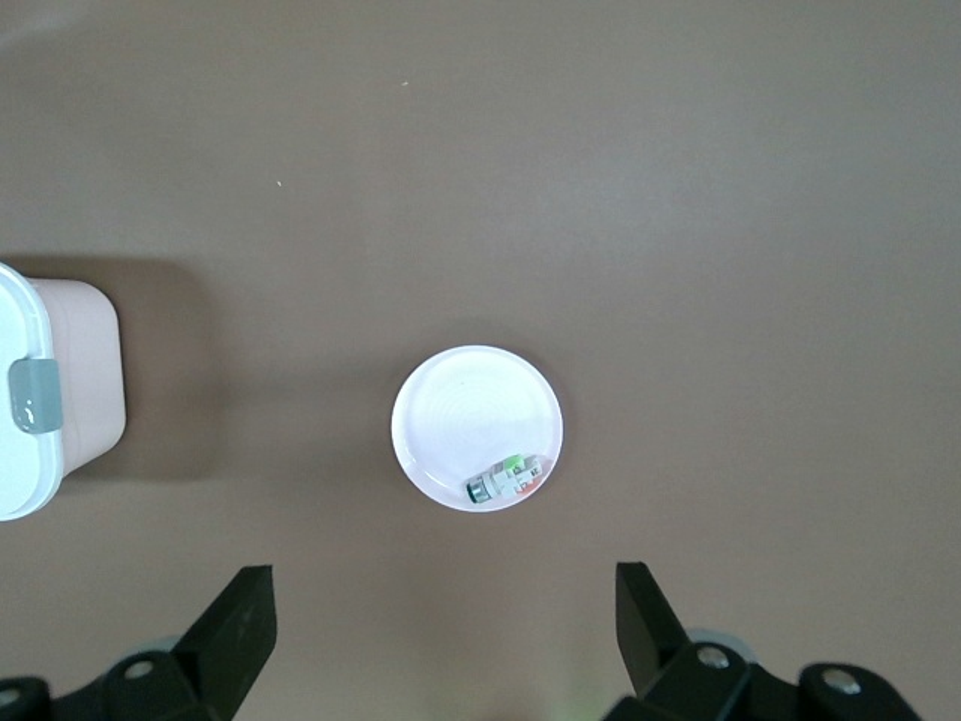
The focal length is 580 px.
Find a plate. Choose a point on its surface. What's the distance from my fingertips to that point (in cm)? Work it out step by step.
Where the fingertips would meet: at (445, 574), depth ≈ 16.4 cm
Plate: at (475, 406), depth ≈ 63.6 cm
Forward = object depth − fingertip depth = 63.6 − 16.4 = 47.2 cm
Right of the fingertips ≈ 0.2 cm
Down from the fingertips ≈ -1.2 cm
Distance = √(forward² + right² + down²) = √(47.2² + 0.2² + (-1.2)²) = 47.2 cm
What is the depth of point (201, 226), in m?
0.62
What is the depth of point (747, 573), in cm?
65.1
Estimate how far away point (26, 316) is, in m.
0.49
